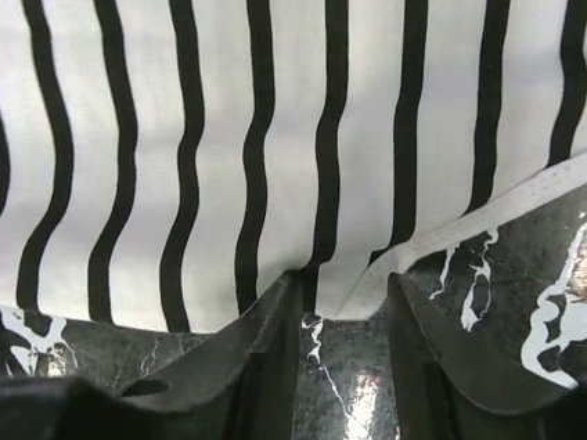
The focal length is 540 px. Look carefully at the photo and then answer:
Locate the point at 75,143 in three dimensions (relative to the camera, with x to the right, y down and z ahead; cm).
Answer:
(-5.9, -2.1, 15.2)

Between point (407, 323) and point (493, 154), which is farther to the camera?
point (493, 154)

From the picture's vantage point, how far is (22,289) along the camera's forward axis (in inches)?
6.45

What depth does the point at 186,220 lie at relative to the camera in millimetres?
153

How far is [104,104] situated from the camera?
0.480 feet

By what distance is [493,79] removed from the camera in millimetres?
128

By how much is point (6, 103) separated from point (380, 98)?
0.099 meters

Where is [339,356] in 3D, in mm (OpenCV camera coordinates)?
(15, 43, 171)

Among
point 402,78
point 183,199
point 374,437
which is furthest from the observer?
point 374,437

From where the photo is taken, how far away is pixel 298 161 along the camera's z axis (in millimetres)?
143

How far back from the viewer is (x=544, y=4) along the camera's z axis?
119mm

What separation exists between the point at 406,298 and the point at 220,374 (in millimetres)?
51

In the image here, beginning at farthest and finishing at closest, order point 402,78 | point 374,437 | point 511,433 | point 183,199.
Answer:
point 374,437
point 183,199
point 402,78
point 511,433

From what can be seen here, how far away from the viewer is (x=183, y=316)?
15.8cm

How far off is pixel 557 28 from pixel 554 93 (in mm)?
15

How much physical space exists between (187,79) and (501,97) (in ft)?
0.259

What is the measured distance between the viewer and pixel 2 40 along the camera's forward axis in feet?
0.466

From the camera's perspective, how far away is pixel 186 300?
15.5cm

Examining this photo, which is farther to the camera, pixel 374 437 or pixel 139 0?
pixel 374 437

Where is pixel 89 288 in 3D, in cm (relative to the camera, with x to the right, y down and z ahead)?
(-5.7, 1.9, 15.9)

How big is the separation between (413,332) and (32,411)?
0.246 feet

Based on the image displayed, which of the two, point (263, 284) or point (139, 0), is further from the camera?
point (263, 284)
